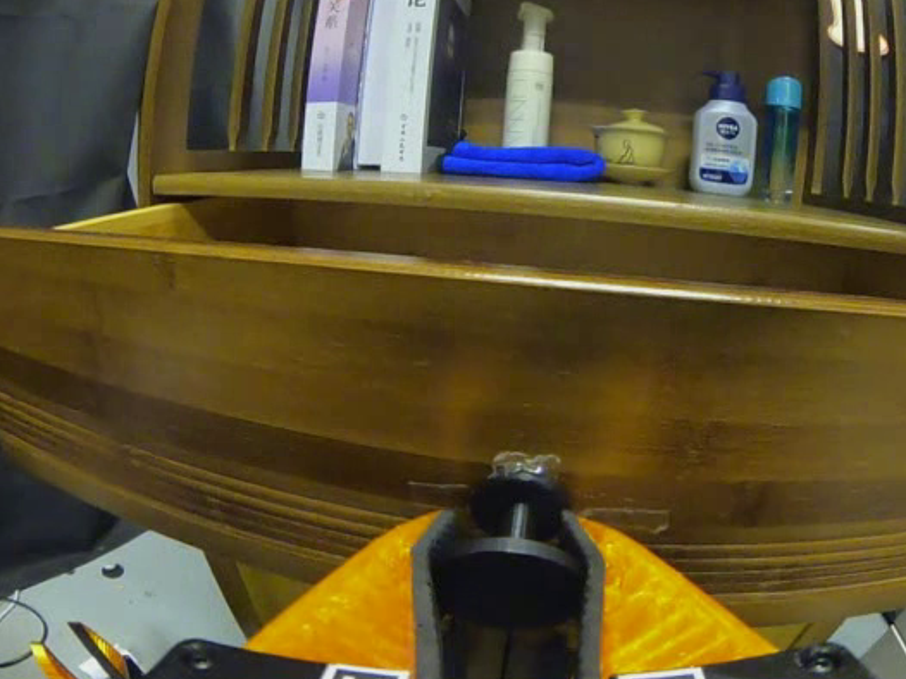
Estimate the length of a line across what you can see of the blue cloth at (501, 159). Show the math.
True size: about 13.1 cm
Edges: (445, 156), (603, 166)
Size in the image = sqrt((603 - 445)^2 + (166 - 156)^2) = 158 px
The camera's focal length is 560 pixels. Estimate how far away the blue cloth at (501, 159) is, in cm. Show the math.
Distance from the camera = focal length * true size / size in the image = 560 * 13.1 / 158 = 46.4 cm
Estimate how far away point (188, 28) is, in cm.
28.3
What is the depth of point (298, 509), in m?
0.161
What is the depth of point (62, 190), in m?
0.625
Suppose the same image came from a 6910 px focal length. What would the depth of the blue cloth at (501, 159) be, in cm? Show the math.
Distance from the camera = focal length * true size / size in the image = 6910 * 13.1 / 158 = 572.9 cm
